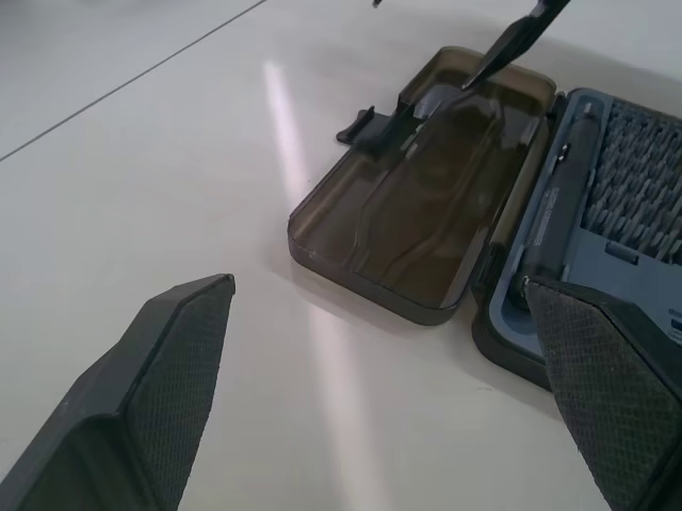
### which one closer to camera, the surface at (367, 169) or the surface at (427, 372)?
The surface at (427, 372)

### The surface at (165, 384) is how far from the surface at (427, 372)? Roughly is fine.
5 inches

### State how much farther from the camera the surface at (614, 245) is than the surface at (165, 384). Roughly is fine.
5 inches

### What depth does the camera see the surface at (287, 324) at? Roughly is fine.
7 inches

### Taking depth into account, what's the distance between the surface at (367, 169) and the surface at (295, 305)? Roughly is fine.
3 inches

